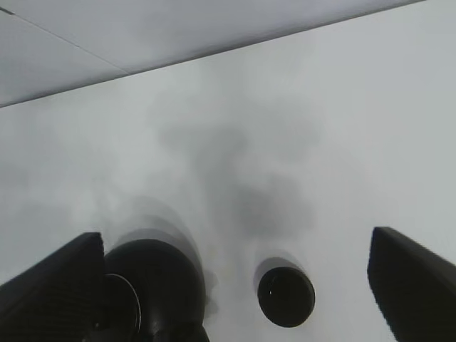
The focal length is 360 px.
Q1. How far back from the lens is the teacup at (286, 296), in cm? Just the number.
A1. 33.2

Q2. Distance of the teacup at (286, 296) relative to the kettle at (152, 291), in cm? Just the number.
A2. 12.1

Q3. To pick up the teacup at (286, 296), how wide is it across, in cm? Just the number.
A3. 5.3

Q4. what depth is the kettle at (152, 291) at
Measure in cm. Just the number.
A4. 31.8

